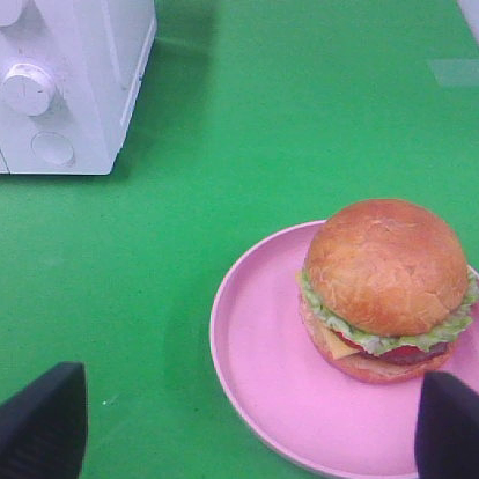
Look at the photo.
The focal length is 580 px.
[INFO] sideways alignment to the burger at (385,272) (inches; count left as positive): -3.0
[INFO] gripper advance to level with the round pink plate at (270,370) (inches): 9.7
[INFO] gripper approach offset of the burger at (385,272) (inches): 8.9
